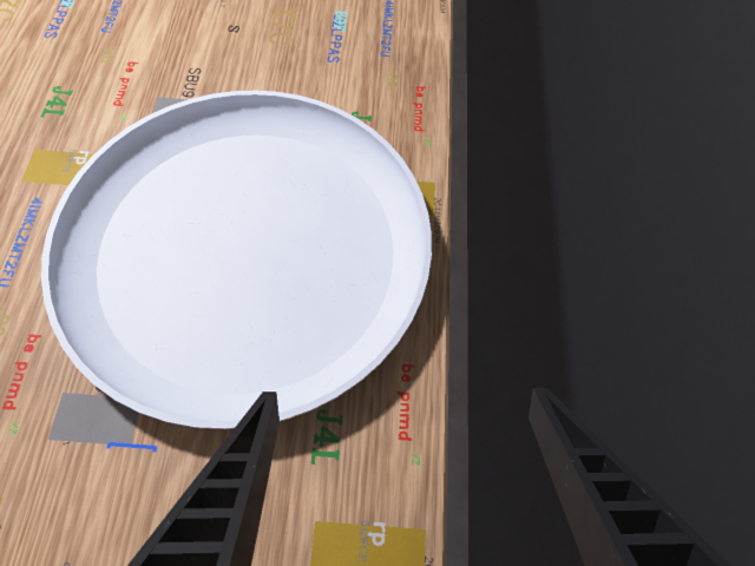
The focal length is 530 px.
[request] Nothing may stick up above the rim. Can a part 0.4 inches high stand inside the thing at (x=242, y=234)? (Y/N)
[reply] Y
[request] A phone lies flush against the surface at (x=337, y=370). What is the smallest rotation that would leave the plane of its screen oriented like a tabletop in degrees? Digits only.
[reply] 30
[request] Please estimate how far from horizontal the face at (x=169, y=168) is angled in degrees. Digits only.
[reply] 0
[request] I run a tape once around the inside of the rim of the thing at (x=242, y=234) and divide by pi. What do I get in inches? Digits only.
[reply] 7.6
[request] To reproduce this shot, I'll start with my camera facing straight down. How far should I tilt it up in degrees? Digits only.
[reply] 25
